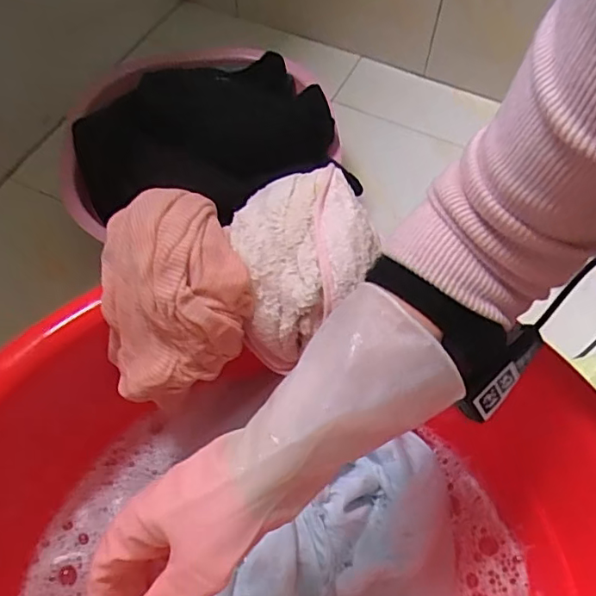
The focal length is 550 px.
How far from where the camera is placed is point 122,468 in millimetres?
514

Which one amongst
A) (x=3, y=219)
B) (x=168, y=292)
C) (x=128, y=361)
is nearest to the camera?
(x=168, y=292)

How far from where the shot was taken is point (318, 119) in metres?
0.632

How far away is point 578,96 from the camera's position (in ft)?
0.761

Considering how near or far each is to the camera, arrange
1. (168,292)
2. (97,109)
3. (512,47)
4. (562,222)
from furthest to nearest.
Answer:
(512,47), (97,109), (168,292), (562,222)

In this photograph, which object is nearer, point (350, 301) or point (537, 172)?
point (537, 172)

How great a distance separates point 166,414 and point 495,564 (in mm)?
329

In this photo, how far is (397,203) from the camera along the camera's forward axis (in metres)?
0.719

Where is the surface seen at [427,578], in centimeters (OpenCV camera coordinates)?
(11.2, 24.3, 47.7)

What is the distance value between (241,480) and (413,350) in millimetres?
118

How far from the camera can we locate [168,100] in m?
0.594

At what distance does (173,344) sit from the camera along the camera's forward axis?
1.360ft

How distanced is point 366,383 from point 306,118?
0.415 m

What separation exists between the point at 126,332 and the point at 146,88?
302mm

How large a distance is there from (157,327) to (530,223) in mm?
266

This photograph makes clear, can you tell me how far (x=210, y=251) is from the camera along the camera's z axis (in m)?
0.410

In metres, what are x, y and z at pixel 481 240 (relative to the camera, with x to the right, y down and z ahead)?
(0.105, -0.033, 0.313)

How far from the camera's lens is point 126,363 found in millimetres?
440

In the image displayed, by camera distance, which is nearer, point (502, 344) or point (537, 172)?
point (537, 172)

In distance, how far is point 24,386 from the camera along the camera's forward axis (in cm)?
42.3

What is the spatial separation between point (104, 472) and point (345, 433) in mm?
302

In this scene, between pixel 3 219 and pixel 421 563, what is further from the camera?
pixel 3 219

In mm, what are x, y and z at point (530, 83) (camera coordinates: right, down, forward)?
(109, -100, 258)
